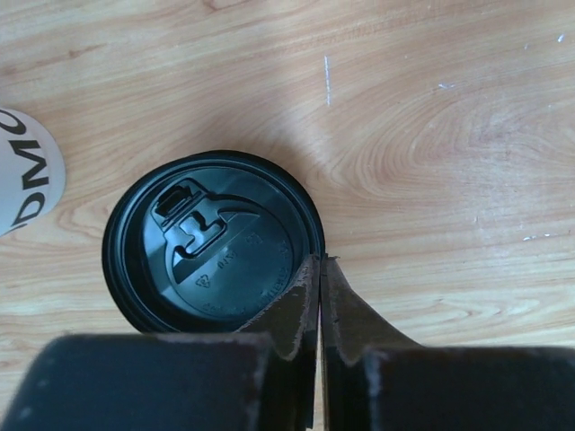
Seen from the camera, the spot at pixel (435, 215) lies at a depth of 19.1 cm.
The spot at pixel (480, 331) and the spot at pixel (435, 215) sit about 7.0 cm from each other.
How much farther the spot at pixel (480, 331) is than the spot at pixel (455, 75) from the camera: 2.7 cm.
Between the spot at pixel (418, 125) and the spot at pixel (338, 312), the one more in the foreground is the spot at pixel (338, 312).
